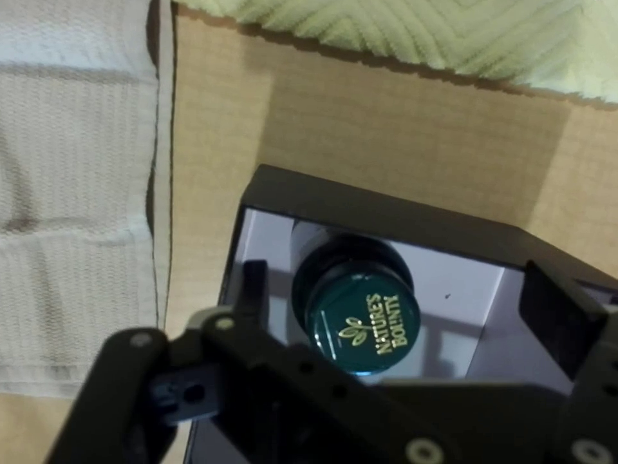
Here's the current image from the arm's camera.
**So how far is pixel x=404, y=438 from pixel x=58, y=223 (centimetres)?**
About 23.5 centimetres

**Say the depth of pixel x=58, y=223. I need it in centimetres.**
About 25.1 centimetres

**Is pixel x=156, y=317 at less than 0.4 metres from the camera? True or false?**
True

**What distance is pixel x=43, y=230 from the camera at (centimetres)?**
About 25.1 centimetres

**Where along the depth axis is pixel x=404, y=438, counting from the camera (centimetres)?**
About 7.2 centimetres

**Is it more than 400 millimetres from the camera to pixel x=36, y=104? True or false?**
False

